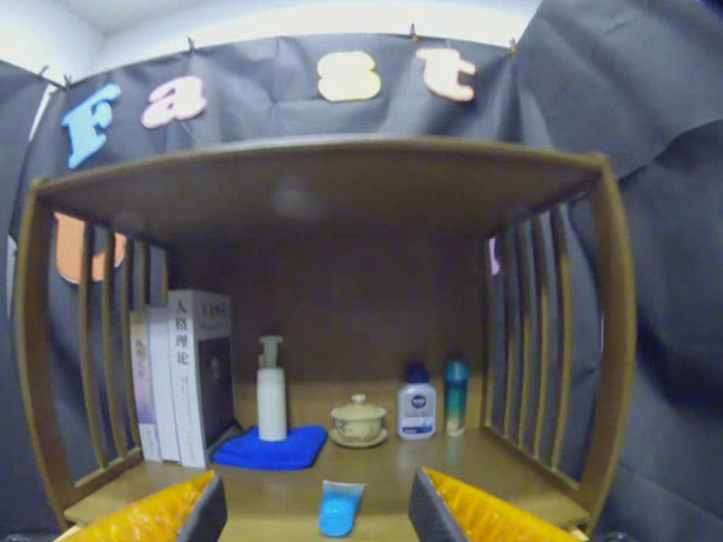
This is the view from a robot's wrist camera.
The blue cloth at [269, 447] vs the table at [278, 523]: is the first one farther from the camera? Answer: yes
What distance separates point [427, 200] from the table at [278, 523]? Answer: 42.3 centimetres
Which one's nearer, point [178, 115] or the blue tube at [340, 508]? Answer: the blue tube at [340, 508]
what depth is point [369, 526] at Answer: 28.1 centimetres
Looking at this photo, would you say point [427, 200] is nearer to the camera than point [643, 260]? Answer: yes
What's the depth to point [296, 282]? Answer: 60.4 centimetres
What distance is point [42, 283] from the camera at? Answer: 26.1 centimetres
